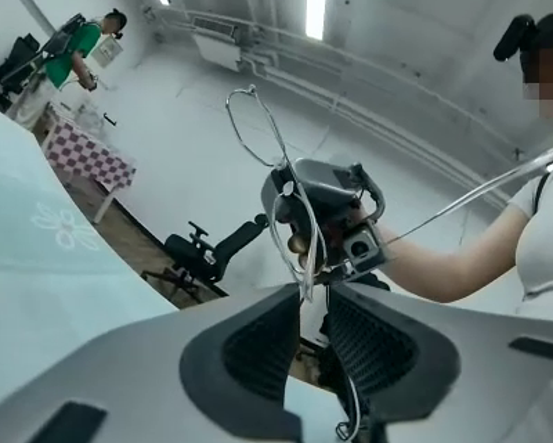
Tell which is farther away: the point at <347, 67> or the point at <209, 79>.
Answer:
point at <209, 79>
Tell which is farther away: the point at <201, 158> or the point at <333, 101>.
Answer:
point at <201, 158>
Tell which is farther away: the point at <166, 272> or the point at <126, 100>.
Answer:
point at <126, 100>
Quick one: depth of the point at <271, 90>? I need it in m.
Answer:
3.04
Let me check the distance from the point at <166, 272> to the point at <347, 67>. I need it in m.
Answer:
3.55
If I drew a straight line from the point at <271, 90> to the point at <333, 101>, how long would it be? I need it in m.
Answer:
1.15
